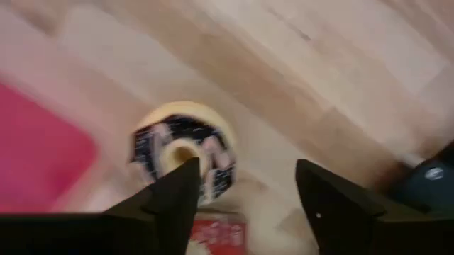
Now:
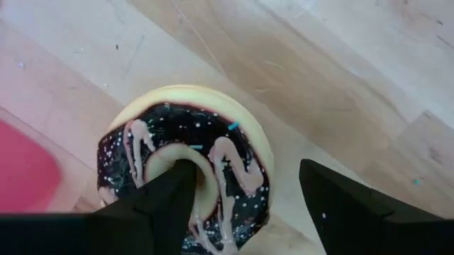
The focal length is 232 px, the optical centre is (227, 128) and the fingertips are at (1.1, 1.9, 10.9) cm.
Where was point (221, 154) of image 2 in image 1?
[208, 145]
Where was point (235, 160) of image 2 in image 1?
[217, 148]
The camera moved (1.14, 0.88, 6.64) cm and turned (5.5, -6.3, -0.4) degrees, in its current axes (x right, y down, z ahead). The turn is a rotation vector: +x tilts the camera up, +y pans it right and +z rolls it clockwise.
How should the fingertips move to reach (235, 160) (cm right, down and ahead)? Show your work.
Match in image 1: (217, 148)
Lens distortion: too large to triangulate
Estimated depth ≈ 9.2 cm
Right of the camera = (x − centre x) × depth / focal length = (235 − 227) × 9.2 / 232 = 0.3 cm
Down from the camera = (y − centre y) × depth / focal length = (160 − 128) × 9.2 / 232 = 1.3 cm
From the fingertips = (right, down, depth) − fingertips = (0.3, 1.3, 9.2) − (1.1, 1.9, 10.9) = (-0.8, -0.6, -1.7) cm
Between the fingers? maybe
